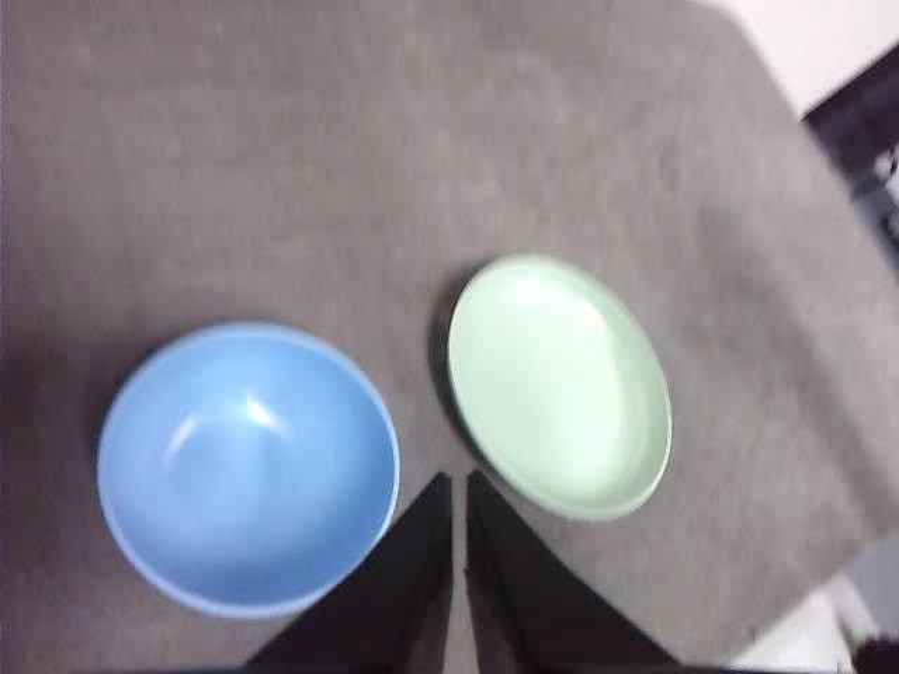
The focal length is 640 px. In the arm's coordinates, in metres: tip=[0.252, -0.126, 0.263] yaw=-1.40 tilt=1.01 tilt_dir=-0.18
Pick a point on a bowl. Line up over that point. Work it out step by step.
Bowl: at (247, 462)
Spot straight below the gripper: (220, 645)
Gap right in the image ≈ -0.005 m, ignoring height (the point only appears right of the landing spot because of the viewpoint)
Gap up in the image ≈ 0.089 m
Image right, in the arm's axes = (cos(yaw), sin(yaw)) = (cos(-1.40), sin(-1.40)) = (0.170, -0.985)
Image up, in the arm's axes = (-sin(yaw), cos(yaw)) = (0.985, 0.170)
Move = gap right × image right + gap up × image up = -0.005 × (0.170, -0.985) + 0.089 × (0.985, 0.170) = (0.087, 0.020) m
Target = tip + move = (0.252, -0.126) + (0.087, 0.020) = (0.339, -0.106) m
Length of the move = √(0.087² + 0.020²) = 0.089 m
Lined up already (within 0.02 m)? 0.089 ≥ 0.02, so no
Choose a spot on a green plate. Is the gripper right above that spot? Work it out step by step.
Green plate: at (556, 375)
Spot straight below the gripper: (220, 645)
Gap right in the image ≈ 0.206 m
Gap up in the image ≈ 0.192 m
Image right, in the arm's axes = (cos(yaw), sin(yaw)) = (cos(-1.40), sin(-1.40)) = (0.170, -0.985)
Image up, in the arm's axes = (-sin(yaw), cos(yaw)) = (0.985, 0.170)
Move = gap right × image right + gap up × image up = 0.206 × (0.170, -0.985) + 0.192 × (0.985, 0.170) = (0.224, -0.170) m
Target = tip + move = (0.252, -0.126) + (0.224, -0.170) = (0.476, -0.296) m
Length of the move = √(0.224² + (-0.170)²) = 0.281 m
Lined up (within 0.02 m)? 0.281 ≥ 0.02, so no
